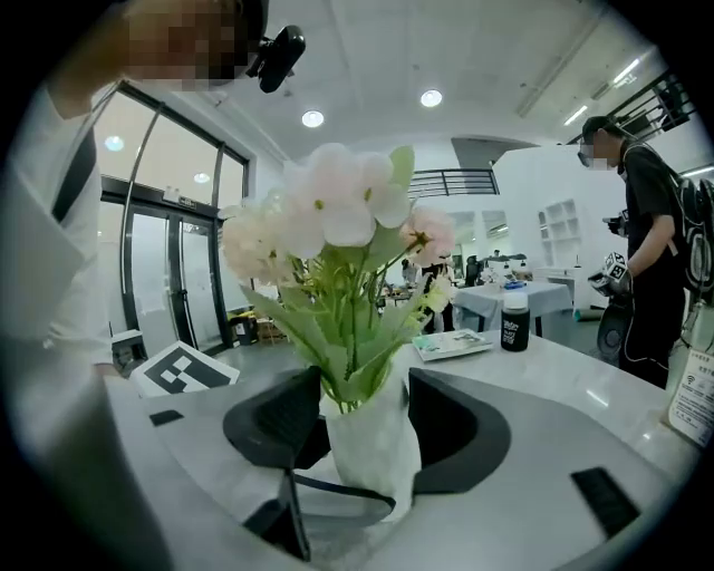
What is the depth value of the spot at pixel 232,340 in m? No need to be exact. ~2.8 metres.
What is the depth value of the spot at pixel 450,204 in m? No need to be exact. ~3.8 metres.
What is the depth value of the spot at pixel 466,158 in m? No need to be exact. ~3.8 metres.
